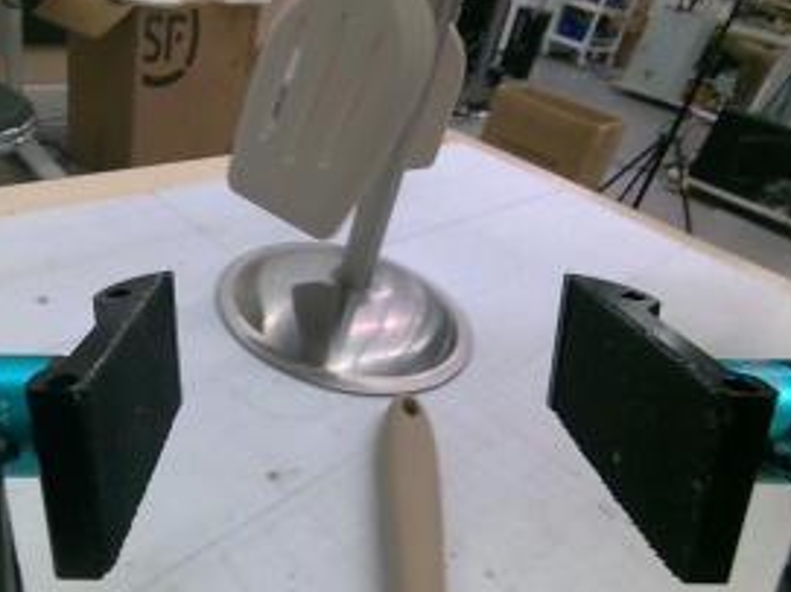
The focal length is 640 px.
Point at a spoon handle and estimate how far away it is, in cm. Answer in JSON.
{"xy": [415, 511], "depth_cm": 23.5}
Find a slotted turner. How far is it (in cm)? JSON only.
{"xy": [340, 77], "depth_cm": 26.0}
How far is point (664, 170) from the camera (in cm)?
282.1
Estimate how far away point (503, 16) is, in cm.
346.2
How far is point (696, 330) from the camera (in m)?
0.435
